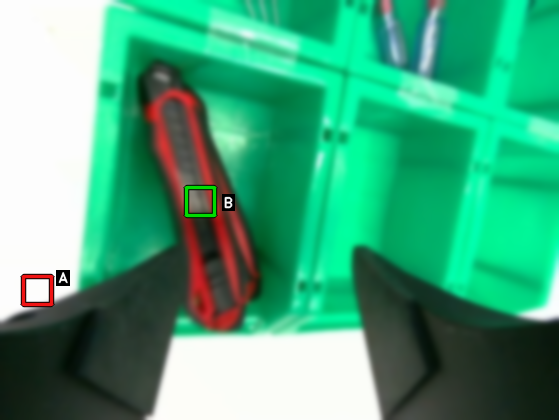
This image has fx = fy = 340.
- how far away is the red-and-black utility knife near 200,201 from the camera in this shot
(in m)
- 0.187 m, roughly.
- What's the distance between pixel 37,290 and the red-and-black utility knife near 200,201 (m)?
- Just about 0.128 m.
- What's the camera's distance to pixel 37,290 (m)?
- 0.215 m or so.
